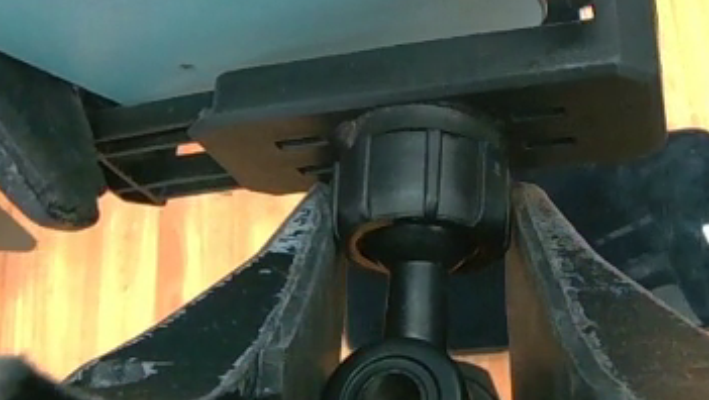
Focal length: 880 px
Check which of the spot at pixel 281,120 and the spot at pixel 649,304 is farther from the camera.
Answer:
The spot at pixel 281,120.
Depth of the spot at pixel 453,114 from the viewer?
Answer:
Around 120 millimeters.
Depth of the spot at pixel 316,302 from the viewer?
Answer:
Around 95 millimeters.
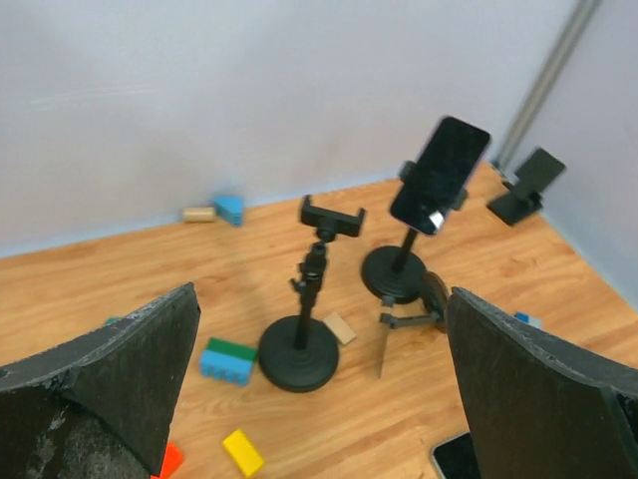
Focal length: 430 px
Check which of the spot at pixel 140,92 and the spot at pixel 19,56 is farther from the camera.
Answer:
The spot at pixel 140,92.
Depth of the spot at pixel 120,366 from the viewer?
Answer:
Around 91 millimeters.
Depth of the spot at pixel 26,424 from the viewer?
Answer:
Around 62 millimeters.
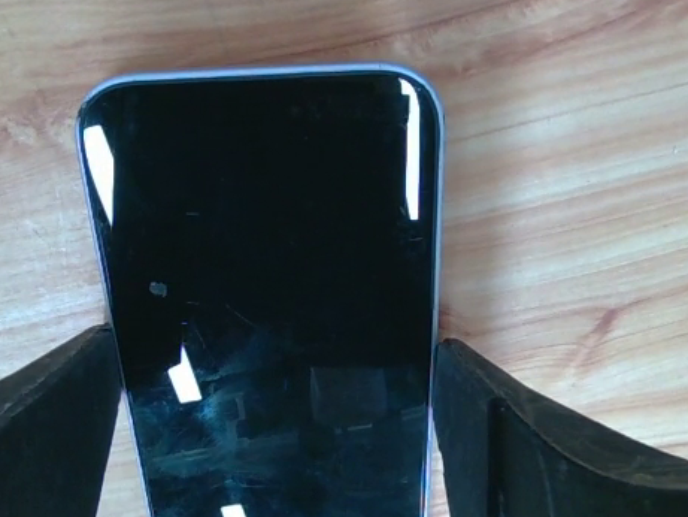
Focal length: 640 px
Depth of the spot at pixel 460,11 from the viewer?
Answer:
Around 126 millimeters.
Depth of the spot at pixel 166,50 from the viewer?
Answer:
Around 125 millimeters.
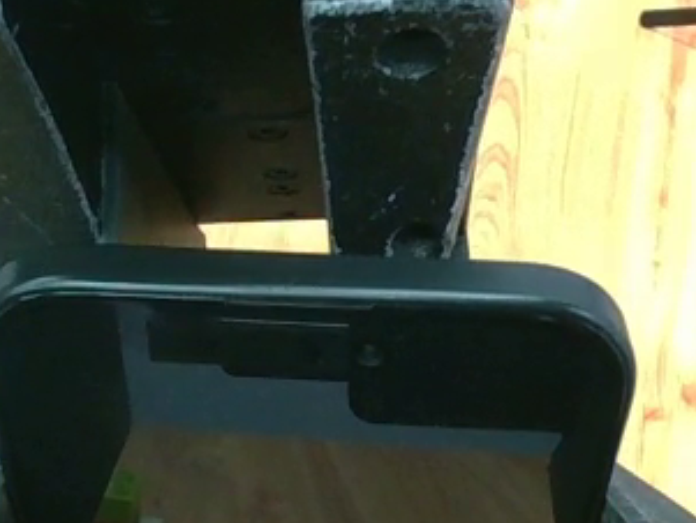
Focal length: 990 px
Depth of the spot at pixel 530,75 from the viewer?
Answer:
Around 506 millimeters.
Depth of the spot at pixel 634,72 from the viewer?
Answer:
Around 516 millimeters.
